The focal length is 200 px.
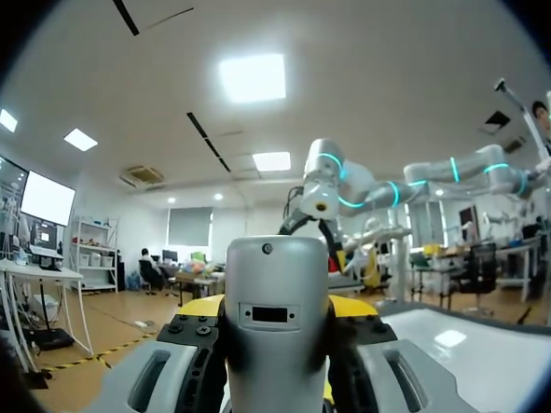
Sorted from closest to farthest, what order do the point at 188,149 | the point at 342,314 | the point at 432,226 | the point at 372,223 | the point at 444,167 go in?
the point at 342,314 < the point at 444,167 < the point at 372,223 < the point at 188,149 < the point at 432,226

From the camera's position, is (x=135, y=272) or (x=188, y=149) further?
(x=135, y=272)

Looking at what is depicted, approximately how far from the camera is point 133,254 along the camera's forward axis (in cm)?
398.9

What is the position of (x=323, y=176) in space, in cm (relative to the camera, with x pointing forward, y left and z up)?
(47.1, -11.6, 7.3)

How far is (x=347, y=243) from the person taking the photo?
1.570m

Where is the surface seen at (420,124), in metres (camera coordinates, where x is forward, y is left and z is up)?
(2.131, -2.089, 1.225)

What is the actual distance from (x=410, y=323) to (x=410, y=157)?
3.669m

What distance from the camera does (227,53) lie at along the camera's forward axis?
4.415 feet

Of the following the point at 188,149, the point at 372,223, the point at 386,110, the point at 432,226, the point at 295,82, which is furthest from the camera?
the point at 432,226

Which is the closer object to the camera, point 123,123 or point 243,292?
point 243,292

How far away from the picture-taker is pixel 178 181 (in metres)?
3.995

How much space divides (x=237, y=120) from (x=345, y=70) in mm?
1439

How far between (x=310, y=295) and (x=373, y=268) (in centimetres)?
443.2

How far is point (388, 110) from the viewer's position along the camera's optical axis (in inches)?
79.60

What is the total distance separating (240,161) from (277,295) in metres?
3.493

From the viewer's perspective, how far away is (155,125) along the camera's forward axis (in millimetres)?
2146

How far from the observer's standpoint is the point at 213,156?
3153mm

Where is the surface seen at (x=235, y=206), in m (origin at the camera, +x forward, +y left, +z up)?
(5.037, 1.034, 0.002)

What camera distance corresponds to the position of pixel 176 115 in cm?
205.5

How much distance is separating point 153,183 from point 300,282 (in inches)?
189.19

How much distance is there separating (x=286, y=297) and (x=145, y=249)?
5.391 m

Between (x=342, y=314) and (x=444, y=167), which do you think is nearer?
(x=342, y=314)

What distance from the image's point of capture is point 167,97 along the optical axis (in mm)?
1729
